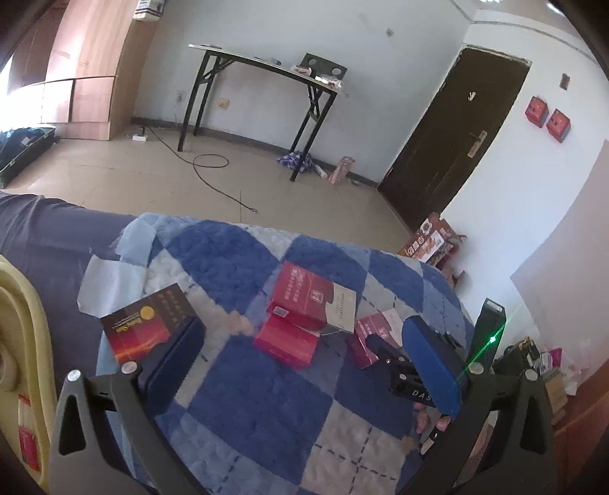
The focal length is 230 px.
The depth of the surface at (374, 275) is 40 centimeters.
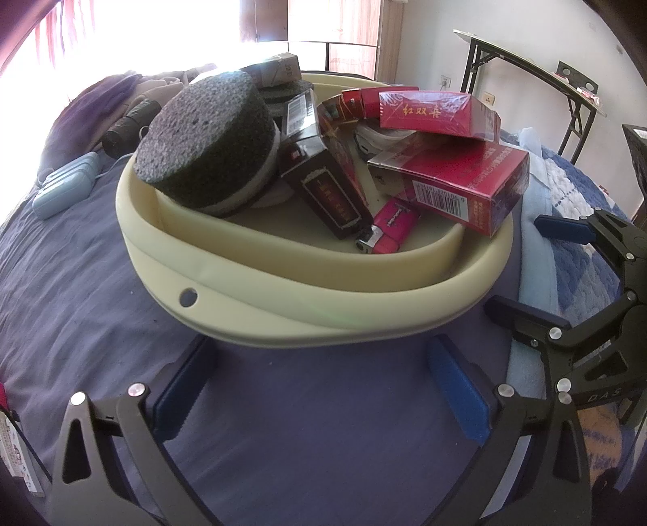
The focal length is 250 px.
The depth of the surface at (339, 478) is 9 centimeters.
